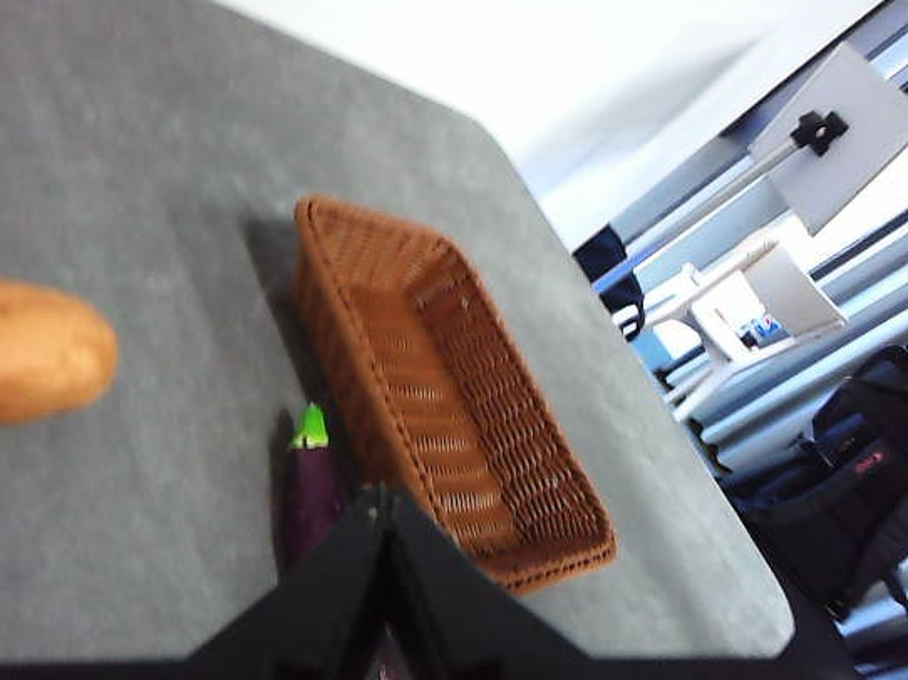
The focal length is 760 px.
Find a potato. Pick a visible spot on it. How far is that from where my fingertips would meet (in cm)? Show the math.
Where the fingertips would meet: at (384, 513), depth: about 13.3 cm
Potato: at (5, 350), depth: about 30.5 cm
Forward = object depth - fingertip depth = 30.5 - 13.3 = 17.2 cm
Right of the fingertips: about -15.1 cm
Down from the fingertips: about -3.0 cm
Distance = sqrt(forward^2 + right^2 + down^2) = sqrt(17.2^2 + (-15.1)^2 + (-3.0)^2) = 23.1 cm
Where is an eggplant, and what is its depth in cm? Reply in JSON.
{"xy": [314, 489], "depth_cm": 41.2}
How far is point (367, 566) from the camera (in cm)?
10.4
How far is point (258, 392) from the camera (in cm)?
46.7
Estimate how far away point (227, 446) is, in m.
0.425
